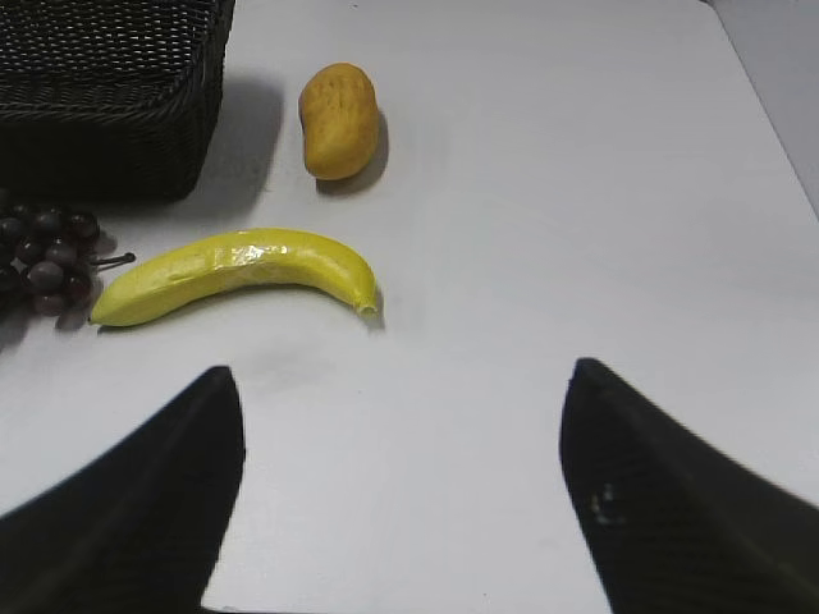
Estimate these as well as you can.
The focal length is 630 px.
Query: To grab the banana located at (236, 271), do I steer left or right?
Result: Left
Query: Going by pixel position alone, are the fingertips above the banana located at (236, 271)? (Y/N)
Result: N
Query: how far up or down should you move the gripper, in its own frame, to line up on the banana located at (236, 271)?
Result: Down by 7.5 cm
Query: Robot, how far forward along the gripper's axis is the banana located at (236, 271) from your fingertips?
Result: 24.6 cm
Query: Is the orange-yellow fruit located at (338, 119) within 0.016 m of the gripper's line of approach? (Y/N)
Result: N
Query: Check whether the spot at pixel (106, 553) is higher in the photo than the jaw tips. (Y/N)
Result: N
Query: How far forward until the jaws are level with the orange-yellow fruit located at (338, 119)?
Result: 33.7 cm
